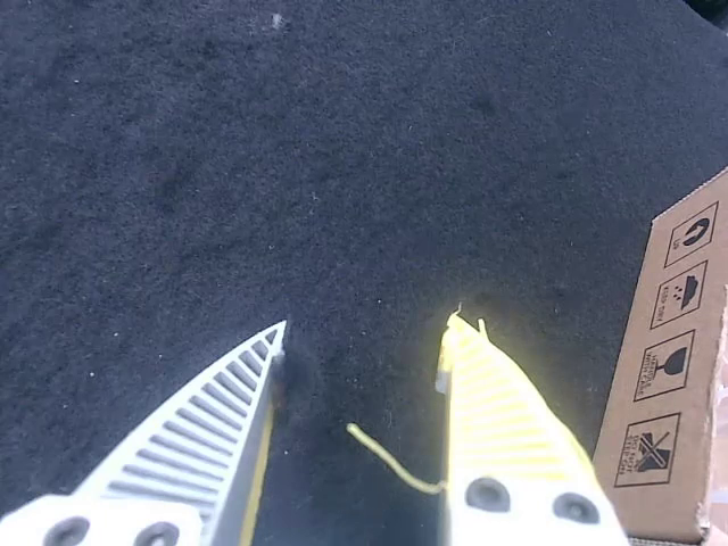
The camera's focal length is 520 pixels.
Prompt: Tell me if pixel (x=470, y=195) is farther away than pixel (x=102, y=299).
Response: Yep

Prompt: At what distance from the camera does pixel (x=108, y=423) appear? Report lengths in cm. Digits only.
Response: 15.1

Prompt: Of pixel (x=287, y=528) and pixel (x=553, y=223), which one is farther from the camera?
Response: pixel (x=553, y=223)

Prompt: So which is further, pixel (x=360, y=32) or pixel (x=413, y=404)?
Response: pixel (x=360, y=32)

